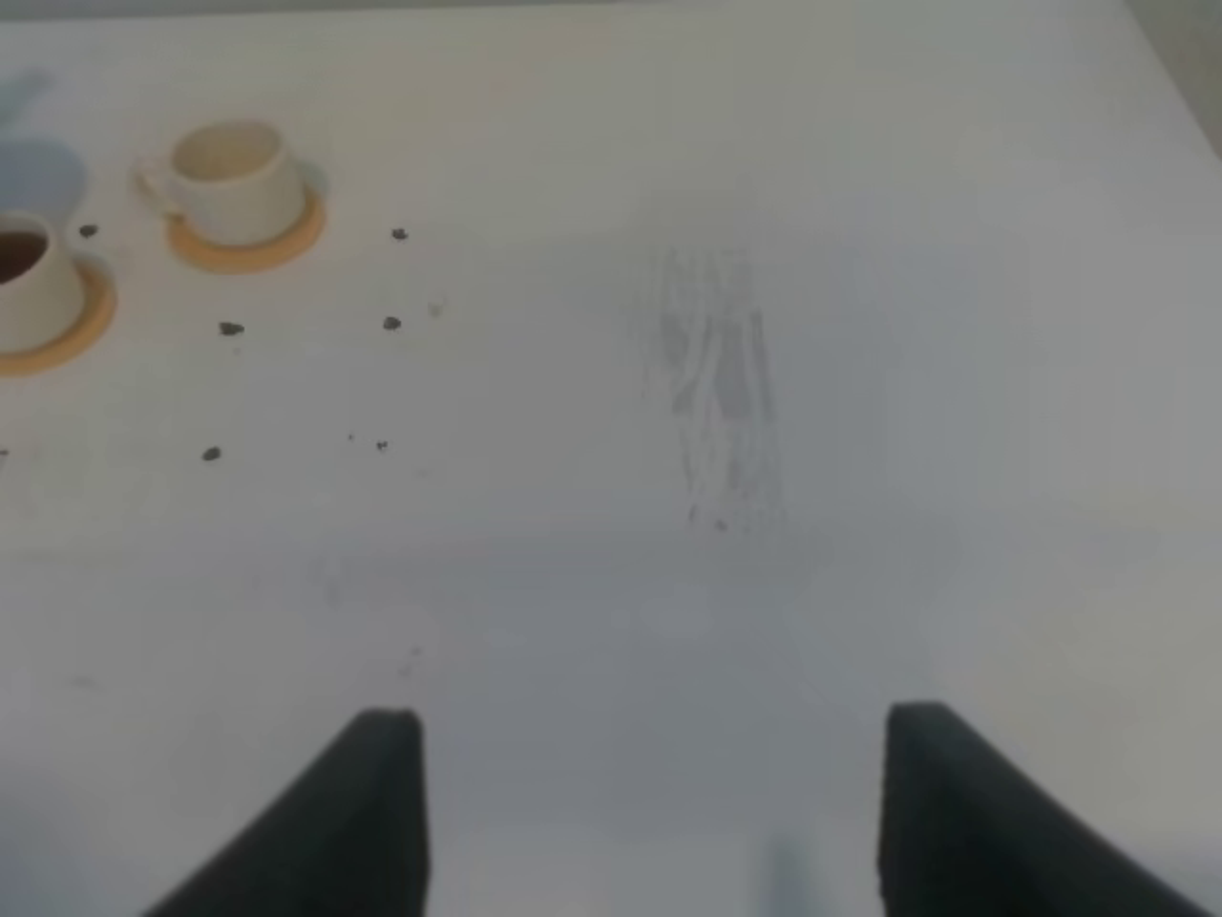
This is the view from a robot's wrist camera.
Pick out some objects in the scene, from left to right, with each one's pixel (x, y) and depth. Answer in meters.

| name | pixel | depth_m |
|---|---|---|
| round wooden coaster | [98, 312] | 0.521 |
| beige cup | [235, 184] | 0.514 |
| round wooden coaster | [300, 237] | 0.551 |

